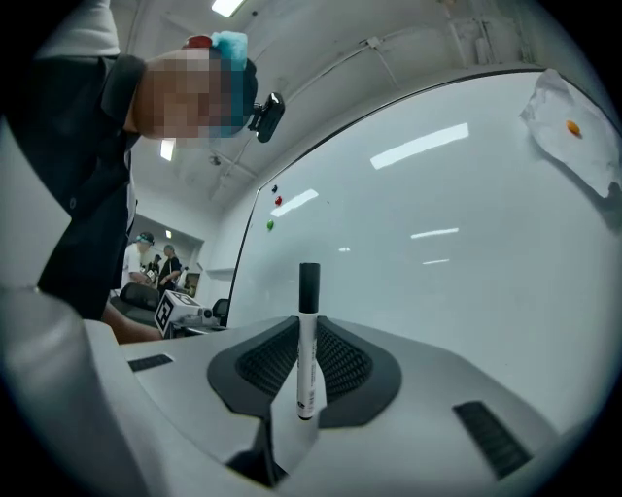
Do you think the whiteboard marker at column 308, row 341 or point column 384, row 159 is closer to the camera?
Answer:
the whiteboard marker at column 308, row 341
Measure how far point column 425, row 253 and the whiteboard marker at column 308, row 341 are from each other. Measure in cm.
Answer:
approx. 16.3 centimeters
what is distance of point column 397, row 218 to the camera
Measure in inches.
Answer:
approx. 7.5 inches
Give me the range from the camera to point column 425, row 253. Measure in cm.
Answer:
approx. 15.4 centimeters
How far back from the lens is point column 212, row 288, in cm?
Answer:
approx. 239.6 centimeters
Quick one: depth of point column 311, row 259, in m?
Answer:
approx. 0.278 meters
